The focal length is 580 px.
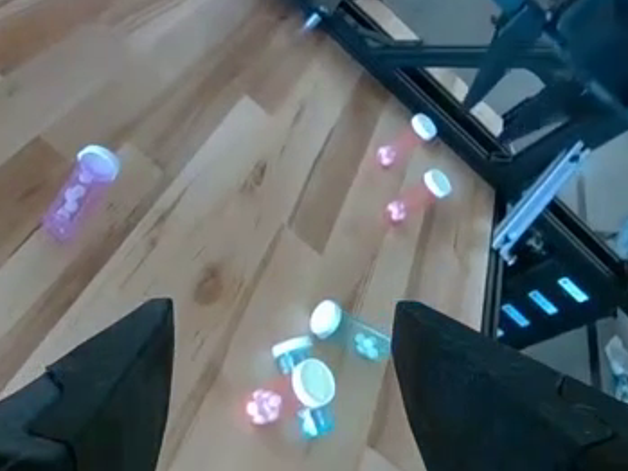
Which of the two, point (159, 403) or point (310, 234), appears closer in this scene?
point (159, 403)

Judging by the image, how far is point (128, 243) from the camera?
1.212 ft

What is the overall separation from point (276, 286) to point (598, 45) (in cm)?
27.4

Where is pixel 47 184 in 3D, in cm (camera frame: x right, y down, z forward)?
(-16.8, -3.2, 35.0)

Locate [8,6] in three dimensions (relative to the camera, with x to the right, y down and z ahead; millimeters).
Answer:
(-223, -168, 397)

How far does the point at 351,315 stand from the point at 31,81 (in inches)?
11.60

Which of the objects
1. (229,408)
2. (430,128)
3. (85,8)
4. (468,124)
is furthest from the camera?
(468,124)

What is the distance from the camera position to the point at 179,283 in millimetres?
381

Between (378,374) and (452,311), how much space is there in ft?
0.454

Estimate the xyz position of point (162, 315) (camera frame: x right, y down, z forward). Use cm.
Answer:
(-2.5, 1.3, 9.6)

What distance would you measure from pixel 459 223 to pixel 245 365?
1.169 feet

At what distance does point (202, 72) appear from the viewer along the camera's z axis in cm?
50.5

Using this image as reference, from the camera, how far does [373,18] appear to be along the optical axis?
698 millimetres

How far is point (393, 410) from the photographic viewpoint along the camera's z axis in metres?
0.453

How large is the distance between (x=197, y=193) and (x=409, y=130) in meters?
0.343

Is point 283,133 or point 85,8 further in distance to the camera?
point 283,133

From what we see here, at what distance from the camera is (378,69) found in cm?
70.3

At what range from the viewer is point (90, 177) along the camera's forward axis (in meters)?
0.364

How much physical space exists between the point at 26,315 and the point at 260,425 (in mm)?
159

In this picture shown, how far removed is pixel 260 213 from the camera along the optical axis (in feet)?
1.523

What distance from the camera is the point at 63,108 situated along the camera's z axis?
388 mm

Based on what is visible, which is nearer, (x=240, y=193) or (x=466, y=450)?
(x=466, y=450)

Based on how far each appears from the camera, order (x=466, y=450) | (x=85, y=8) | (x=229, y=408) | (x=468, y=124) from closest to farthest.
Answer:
(x=466, y=450)
(x=229, y=408)
(x=85, y=8)
(x=468, y=124)
